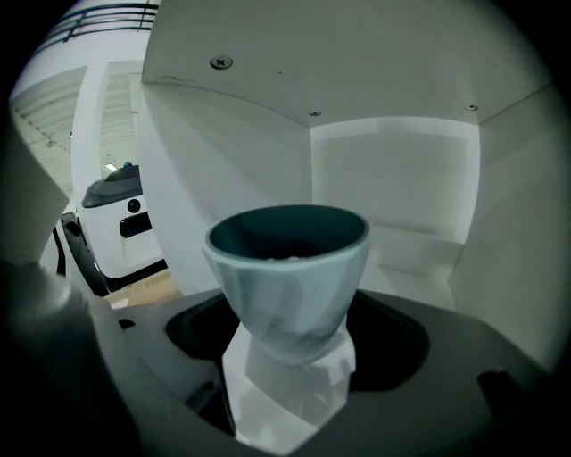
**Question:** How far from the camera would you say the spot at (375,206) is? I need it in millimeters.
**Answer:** 189 mm

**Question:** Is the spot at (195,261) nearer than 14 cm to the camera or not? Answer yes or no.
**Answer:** Yes

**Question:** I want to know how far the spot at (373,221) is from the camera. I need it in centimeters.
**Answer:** 19.8 cm

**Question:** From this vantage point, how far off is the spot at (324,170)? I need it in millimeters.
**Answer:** 216 mm

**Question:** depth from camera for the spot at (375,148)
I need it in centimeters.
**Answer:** 16.0 cm

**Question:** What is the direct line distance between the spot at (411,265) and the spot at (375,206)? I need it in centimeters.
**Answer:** 10.9 cm

